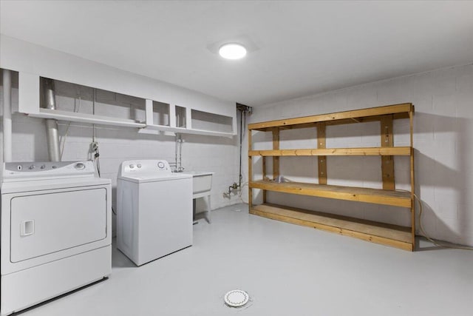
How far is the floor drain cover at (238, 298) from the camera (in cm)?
160.6
